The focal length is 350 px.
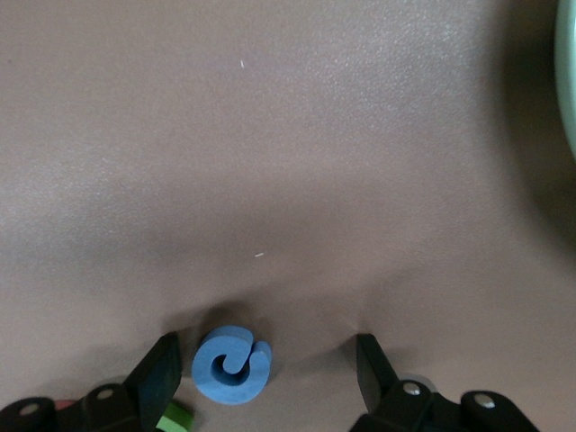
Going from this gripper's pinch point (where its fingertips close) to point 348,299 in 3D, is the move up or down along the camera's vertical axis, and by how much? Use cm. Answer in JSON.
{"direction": "up", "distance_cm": 2.6}

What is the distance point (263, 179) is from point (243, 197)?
0.034 feet

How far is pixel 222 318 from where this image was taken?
14.5cm

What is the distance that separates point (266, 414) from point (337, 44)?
0.15 meters

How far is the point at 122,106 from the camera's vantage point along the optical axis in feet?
0.42

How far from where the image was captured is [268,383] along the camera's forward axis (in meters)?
0.15

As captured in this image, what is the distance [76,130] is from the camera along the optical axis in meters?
0.13

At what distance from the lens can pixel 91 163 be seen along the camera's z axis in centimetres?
13.3

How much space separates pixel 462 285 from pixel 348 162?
6.8 cm

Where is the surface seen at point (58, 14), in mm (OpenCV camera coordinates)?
(-83, -72, 123)

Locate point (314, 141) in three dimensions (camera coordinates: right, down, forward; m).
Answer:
(0.009, -0.028, 0.130)

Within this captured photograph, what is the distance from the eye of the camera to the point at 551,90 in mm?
123

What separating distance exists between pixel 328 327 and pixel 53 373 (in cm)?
12.2

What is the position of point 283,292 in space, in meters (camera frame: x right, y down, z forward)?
(-0.002, 0.030, 0.142)

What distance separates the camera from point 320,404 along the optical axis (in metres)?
0.15

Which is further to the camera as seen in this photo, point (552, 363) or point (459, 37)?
point (552, 363)

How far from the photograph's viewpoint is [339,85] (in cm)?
12.6

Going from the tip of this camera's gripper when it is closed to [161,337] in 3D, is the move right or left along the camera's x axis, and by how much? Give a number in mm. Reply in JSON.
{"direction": "left", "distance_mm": 43}

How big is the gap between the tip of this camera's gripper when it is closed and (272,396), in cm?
2.2

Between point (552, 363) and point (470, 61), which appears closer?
point (470, 61)

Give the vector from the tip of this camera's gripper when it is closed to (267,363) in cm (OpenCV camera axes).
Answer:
(0.2, -0.1, -2.4)

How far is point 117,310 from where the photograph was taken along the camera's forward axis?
14.5cm

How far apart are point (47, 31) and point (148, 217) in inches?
2.96
